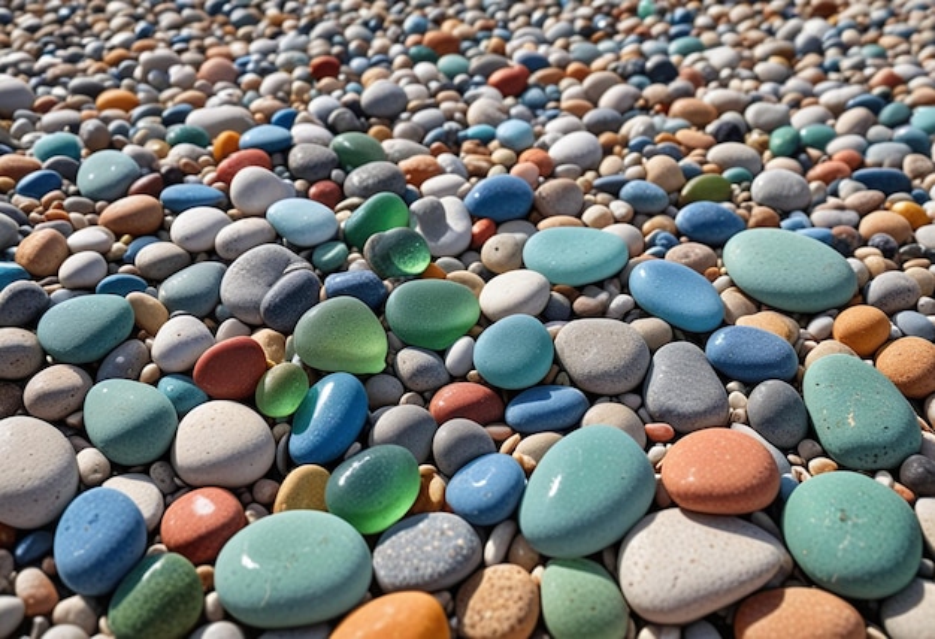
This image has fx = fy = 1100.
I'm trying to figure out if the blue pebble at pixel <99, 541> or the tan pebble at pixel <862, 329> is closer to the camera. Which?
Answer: blue pebble
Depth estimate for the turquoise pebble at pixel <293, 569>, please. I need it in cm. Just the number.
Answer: 34.2
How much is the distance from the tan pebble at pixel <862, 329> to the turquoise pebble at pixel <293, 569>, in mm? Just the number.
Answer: 238
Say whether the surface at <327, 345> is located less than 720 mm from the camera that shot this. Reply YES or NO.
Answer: YES
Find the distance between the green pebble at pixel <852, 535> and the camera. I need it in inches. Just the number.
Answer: 13.7
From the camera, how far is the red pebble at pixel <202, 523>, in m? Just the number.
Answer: 0.362
